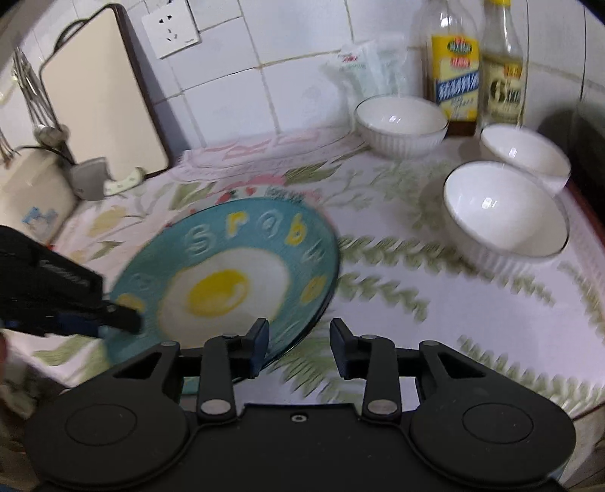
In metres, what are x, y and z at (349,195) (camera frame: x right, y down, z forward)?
(0.057, -0.074, 0.306)

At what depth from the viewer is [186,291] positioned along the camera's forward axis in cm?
23.7

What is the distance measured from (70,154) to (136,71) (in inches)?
11.24

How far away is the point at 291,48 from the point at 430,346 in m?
0.440

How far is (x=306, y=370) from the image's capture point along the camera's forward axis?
19.2cm

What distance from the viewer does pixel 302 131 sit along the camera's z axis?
446 millimetres

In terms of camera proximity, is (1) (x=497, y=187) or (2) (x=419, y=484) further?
(1) (x=497, y=187)

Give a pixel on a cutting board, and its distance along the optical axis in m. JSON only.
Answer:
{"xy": [98, 110], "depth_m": 0.381}

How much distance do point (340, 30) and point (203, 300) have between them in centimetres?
40.8

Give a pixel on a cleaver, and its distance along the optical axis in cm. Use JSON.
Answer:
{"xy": [102, 178], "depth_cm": 47.7}

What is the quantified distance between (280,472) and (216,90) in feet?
1.679

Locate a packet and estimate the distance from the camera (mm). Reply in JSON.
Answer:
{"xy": [363, 72], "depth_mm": 324}

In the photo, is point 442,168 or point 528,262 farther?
point 442,168

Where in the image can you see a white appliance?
[30,197]

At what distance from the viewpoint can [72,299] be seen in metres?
0.117

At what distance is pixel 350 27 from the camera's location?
11.74 inches

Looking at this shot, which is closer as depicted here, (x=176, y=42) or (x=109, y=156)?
(x=176, y=42)

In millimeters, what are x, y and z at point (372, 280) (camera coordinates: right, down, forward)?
(62, 17, 228)

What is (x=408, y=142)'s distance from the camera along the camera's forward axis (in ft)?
0.899

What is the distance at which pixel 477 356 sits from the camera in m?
0.164

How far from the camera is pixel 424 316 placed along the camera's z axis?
19.7 centimetres
